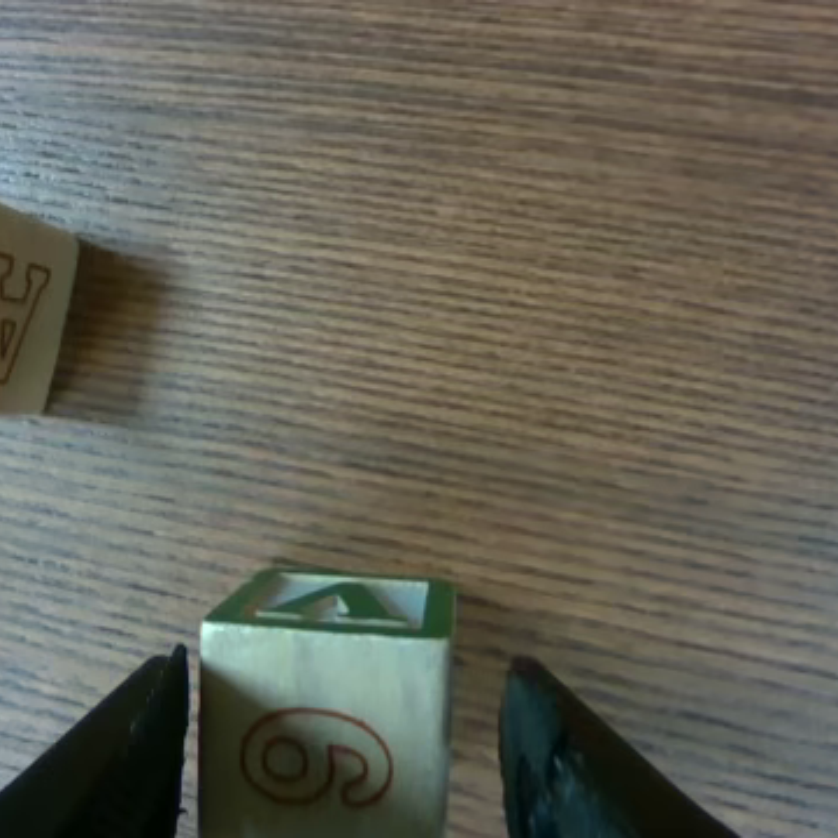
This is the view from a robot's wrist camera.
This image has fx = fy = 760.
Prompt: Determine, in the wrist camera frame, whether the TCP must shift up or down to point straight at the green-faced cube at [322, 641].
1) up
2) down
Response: 1

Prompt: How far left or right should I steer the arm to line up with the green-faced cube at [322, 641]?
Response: Left 0.2 cm

